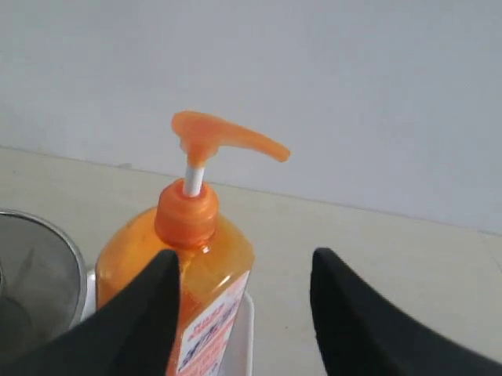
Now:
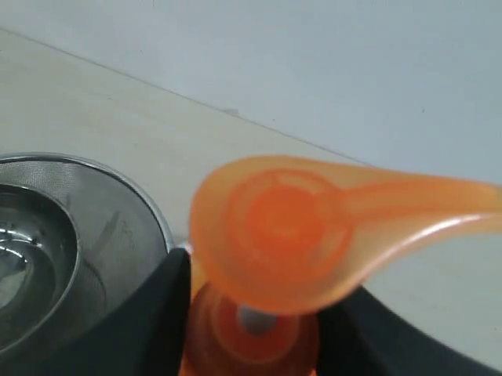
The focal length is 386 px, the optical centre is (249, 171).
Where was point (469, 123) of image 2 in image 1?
[297, 142]
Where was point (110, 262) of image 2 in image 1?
[30, 293]
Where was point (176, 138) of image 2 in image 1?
[78, 193]
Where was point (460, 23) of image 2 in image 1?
[268, 76]
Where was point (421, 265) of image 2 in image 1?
[288, 250]
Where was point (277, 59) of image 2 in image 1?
[153, 117]
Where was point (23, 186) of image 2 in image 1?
out of view
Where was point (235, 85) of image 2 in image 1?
[125, 144]
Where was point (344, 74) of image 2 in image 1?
hidden
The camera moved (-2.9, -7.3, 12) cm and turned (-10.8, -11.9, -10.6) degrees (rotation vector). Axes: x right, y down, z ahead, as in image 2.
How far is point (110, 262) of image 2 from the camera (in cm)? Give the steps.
Match in image 1: (30, 293)
Lens distortion: small
With the camera's turn undone = (30, 293) rotated by (10.8, 11.9, 10.6) degrees = (121, 180)
Parallax in y = 180 - 262 = -82 px
Pixels from centre = 180 - 171 = 9 px
Depth = (focal length * move down - pixels from centre * move ahead) / parallax = (386 * (-7.3) - 9 * 12) / (-82) = (-2817.8 - 108) / (-82) = -2925.8 / (-82) = 35.7 cm
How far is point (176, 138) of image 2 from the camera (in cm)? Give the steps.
Match in image 1: (78, 193)
Lens distortion: small
With the camera's turn undone = (78, 193) rotated by (10.8, 11.9, 10.6) degrees = (171, 98)
Parallax in y = 98 - 138 = -40 px
Pixels from centre = 98 - 171 = -73 px
Depth = (focal length * move down - pixels from centre * move ahead) / parallax = (386 * (-7.3) - (-73) * 12) / (-40) = (-2817.8 - (-876)) / (-40) = -1941.8 / (-40) = 48.5 cm
